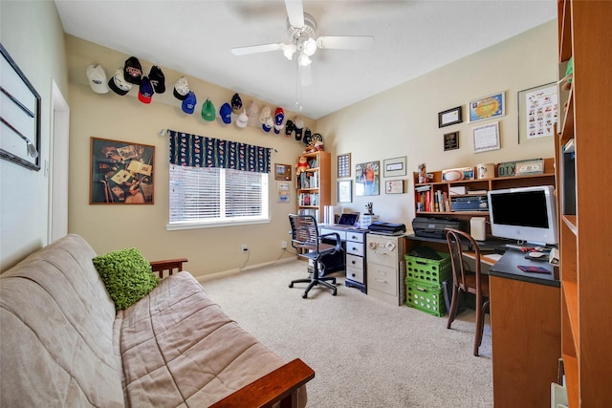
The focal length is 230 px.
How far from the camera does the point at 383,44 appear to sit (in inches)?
90.4

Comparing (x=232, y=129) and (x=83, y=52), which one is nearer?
(x=83, y=52)

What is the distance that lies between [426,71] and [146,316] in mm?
3618

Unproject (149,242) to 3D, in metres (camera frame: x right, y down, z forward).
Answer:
(-1.89, 0.46, 2.72)

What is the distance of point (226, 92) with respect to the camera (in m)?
3.25

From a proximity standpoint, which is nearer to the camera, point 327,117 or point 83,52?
point 83,52

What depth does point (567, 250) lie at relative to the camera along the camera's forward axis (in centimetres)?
98

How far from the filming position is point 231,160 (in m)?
3.35

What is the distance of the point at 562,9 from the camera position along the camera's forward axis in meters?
0.89

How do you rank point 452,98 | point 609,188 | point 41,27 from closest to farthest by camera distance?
point 609,188 < point 41,27 < point 452,98

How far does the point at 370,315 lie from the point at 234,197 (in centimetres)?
248

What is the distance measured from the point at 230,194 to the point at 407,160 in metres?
2.58

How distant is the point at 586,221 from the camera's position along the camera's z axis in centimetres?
51

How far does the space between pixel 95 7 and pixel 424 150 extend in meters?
3.50

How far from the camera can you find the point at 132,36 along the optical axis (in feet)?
7.30

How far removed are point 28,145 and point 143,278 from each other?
979 mm

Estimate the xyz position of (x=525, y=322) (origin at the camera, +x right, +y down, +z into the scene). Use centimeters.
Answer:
(104, 56, 107)

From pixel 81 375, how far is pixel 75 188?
8.01 feet

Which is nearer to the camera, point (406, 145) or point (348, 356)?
point (348, 356)

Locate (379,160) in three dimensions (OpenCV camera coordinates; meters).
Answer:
(1.07, -0.64, 3.31)

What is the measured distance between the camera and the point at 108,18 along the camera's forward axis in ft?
6.56

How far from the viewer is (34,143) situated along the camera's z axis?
130 cm

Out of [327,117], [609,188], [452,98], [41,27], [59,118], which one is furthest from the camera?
[327,117]
